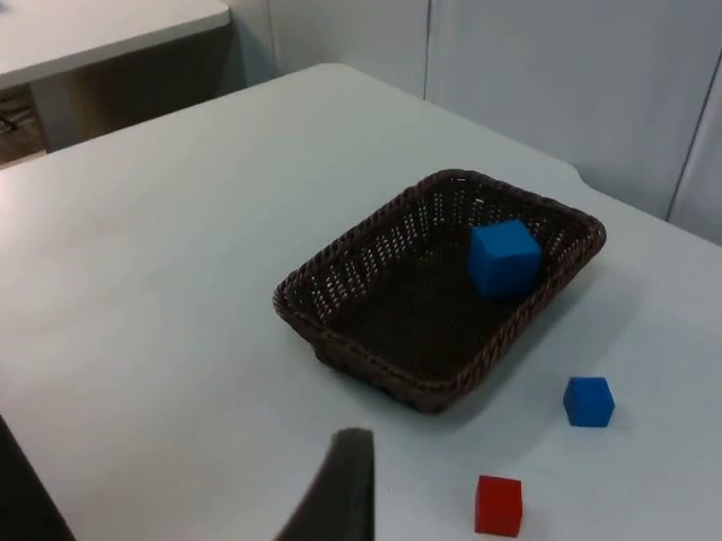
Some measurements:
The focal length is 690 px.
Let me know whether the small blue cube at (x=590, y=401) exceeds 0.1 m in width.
No.

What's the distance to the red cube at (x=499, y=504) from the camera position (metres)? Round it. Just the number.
0.47

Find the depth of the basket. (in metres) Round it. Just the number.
0.59

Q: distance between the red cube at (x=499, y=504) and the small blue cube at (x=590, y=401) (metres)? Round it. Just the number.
0.12

